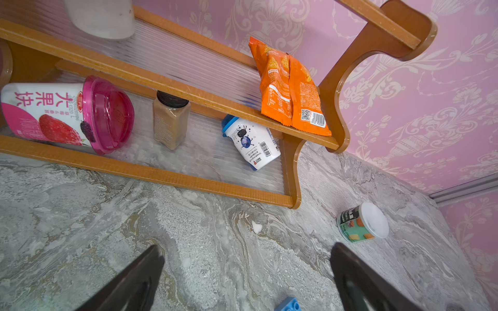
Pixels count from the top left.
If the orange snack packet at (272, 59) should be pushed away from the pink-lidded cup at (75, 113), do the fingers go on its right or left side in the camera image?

left

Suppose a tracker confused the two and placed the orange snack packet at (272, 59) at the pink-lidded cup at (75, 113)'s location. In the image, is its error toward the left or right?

left

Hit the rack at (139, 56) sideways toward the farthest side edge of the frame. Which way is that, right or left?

right

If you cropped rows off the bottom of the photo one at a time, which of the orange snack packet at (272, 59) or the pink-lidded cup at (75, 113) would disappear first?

the pink-lidded cup

